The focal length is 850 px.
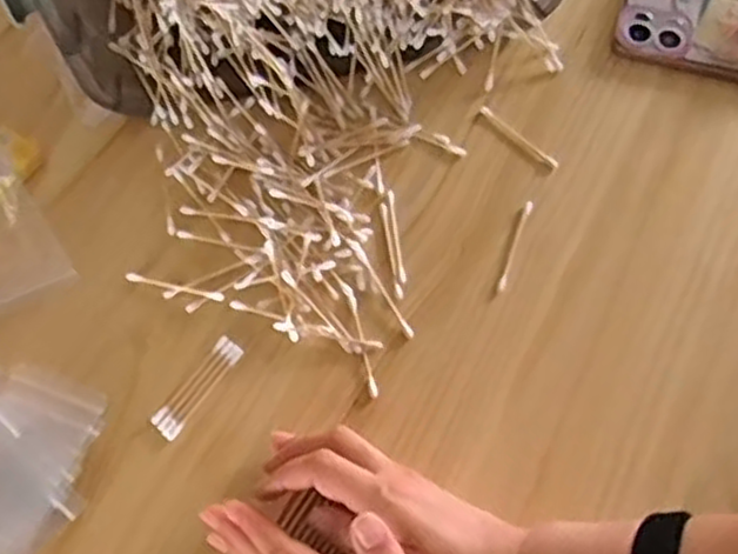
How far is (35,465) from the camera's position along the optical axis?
1.744 ft

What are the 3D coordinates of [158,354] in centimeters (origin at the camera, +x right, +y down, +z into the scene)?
(-14.0, 5.2, 56.5)

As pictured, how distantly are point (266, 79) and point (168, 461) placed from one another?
286 mm

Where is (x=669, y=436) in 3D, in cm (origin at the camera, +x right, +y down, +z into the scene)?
(19.3, 10.3, 54.6)

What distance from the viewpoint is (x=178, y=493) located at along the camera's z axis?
1.732 feet

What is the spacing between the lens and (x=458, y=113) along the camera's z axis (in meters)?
0.634

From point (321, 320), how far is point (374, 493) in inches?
5.78

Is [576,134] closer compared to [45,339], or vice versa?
[45,339]

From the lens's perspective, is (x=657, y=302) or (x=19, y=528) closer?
(x=19, y=528)

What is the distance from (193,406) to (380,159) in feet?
0.726

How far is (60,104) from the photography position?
0.643 metres

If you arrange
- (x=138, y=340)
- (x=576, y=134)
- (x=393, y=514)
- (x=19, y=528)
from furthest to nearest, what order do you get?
(x=576, y=134)
(x=138, y=340)
(x=19, y=528)
(x=393, y=514)

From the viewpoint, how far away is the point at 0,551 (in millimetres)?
513

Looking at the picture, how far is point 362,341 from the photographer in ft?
1.853

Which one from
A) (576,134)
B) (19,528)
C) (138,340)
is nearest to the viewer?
(19,528)

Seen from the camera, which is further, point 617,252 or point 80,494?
point 617,252

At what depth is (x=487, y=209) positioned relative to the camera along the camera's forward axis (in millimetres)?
607

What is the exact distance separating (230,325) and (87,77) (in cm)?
20.4

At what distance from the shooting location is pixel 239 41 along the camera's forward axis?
2.066 ft

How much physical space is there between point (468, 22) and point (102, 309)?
0.338 m

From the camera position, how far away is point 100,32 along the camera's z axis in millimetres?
634

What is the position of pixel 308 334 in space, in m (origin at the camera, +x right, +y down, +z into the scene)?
(-0.040, 0.038, 0.564)

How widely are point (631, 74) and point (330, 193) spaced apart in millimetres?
256
